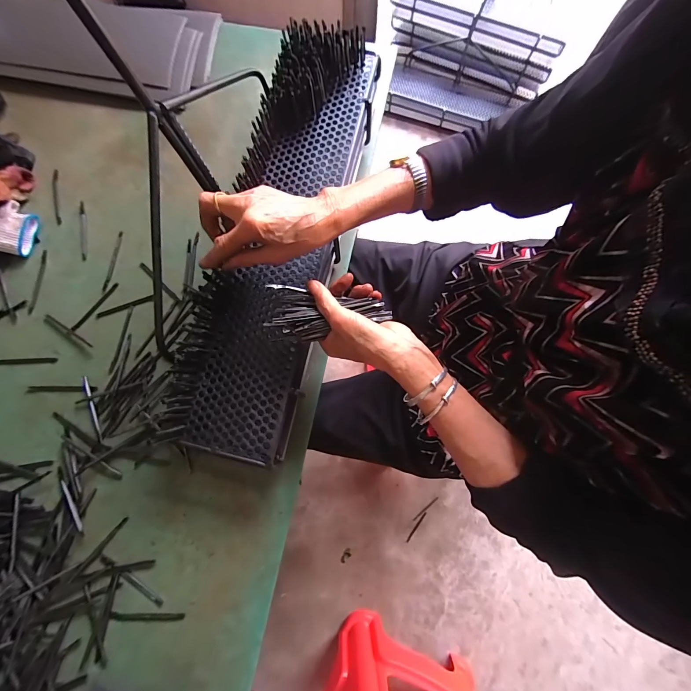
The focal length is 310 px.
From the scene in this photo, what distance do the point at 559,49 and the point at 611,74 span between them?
1306 millimetres

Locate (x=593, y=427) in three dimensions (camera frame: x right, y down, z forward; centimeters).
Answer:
(16.9, 5.6, 21.1)

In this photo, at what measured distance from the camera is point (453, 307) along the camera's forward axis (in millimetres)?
427

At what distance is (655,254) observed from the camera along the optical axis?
18.3cm

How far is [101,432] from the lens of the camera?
453mm

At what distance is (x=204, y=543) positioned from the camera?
0.423 m

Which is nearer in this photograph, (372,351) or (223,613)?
(372,351)

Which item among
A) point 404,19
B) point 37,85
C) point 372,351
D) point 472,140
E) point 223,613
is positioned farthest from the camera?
point 404,19

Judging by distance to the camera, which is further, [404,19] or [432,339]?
[404,19]

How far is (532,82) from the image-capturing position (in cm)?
117.4

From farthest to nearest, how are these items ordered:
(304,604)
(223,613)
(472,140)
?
(304,604)
(223,613)
(472,140)

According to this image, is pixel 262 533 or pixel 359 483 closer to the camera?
pixel 262 533

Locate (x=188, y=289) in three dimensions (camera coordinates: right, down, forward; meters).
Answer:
(-0.249, -0.089, 0.491)

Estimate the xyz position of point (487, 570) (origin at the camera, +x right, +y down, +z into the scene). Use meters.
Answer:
(0.435, 0.688, 0.946)

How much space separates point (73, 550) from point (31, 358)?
0.287m

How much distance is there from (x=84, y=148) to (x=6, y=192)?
5.55 inches

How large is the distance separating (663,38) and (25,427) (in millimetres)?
770

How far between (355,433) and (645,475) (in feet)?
1.224

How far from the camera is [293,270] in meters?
0.406

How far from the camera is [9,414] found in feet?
1.501

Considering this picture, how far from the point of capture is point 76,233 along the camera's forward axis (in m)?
0.523

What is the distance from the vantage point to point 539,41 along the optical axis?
103.2 centimetres

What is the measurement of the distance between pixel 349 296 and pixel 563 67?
1.417 metres
